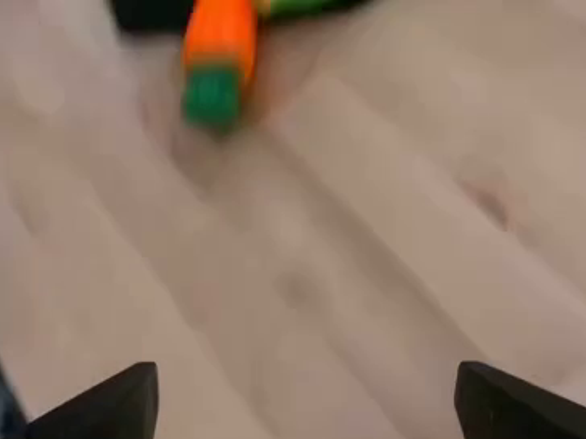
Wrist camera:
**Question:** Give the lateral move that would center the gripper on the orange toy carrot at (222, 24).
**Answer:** 0.032 m to the left, roughly.

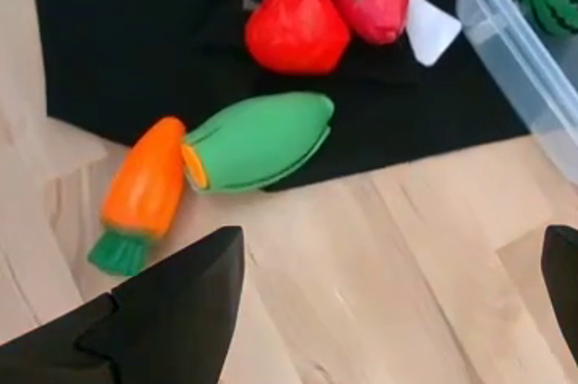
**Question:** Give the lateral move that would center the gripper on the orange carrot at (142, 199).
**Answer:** 0.123 m to the left, roughly.

